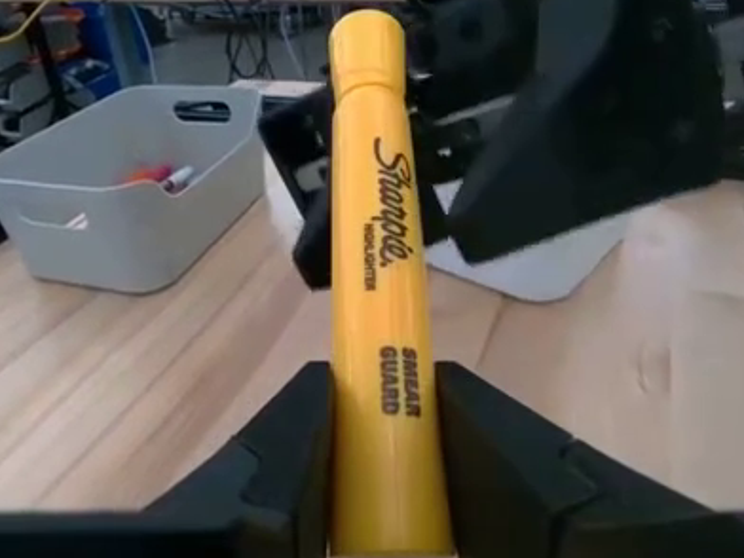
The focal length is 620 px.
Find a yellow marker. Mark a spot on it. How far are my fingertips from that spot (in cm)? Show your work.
Where the fingertips would meet: pixel (388, 396), depth ~ 11.0 cm
Yellow marker: pixel (391, 502), depth ~ 8.7 cm
Ahead = object depth - fingertip depth = 8.7 - 11.0 = -2.3 cm
Right of the fingertips ~ -0.2 cm
Down from the fingertips ~ 1.1 cm
Total distance = sqrt(ahead**2 + right**2 + down**2) = sqrt((-2.3)**2 + (-0.2)**2 + 1.1**2) = 2.6 cm
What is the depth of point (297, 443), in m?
0.075
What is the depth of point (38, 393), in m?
0.342
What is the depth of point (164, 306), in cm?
40.3
